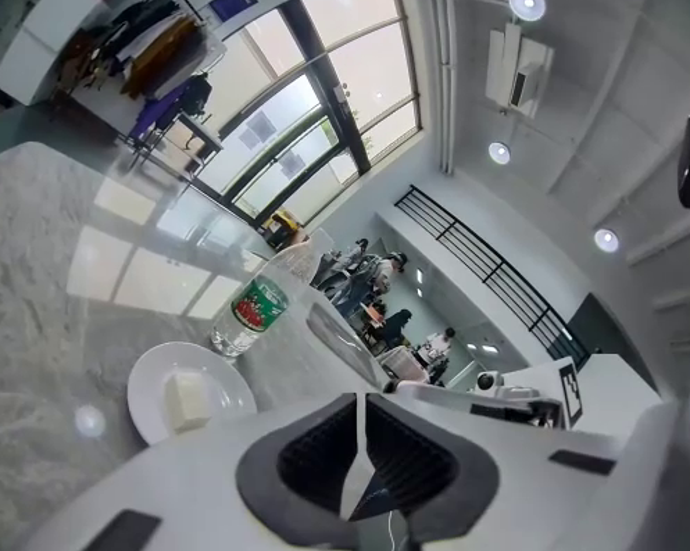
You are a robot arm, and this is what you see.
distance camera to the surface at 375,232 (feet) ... 19.5
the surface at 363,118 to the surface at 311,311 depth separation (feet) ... 9.2
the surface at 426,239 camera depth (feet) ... 15.8
